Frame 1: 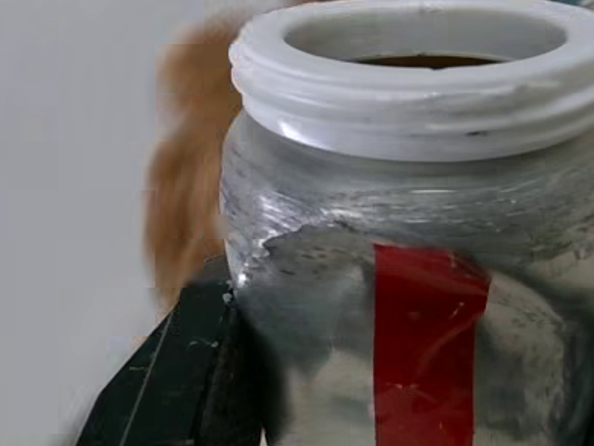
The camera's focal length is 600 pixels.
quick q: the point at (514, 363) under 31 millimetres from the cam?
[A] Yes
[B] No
[B]
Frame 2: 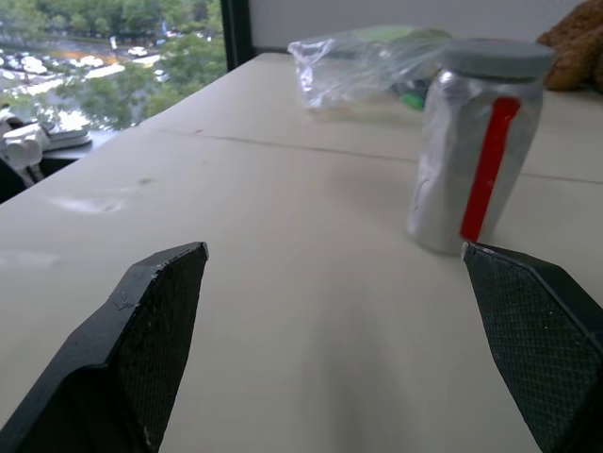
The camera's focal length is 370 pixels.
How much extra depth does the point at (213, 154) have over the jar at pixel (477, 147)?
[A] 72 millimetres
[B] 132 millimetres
[B]
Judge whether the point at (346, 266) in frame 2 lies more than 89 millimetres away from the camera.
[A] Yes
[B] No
[A]
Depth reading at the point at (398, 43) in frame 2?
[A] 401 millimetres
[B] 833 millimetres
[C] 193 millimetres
[A]
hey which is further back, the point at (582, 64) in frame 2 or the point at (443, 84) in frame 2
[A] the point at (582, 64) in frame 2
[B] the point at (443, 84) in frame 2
[A]
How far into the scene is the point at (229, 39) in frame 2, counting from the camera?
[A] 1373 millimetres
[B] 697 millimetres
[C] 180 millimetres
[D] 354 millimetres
[B]
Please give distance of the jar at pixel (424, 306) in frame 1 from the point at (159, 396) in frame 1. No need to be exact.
29 millimetres
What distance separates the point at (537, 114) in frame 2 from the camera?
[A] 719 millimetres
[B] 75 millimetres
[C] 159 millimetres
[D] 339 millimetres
[C]
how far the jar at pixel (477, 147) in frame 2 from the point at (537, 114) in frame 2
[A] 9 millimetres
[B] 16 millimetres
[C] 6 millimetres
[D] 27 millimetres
[D]
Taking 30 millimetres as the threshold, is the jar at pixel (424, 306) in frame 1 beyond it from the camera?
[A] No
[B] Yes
[B]
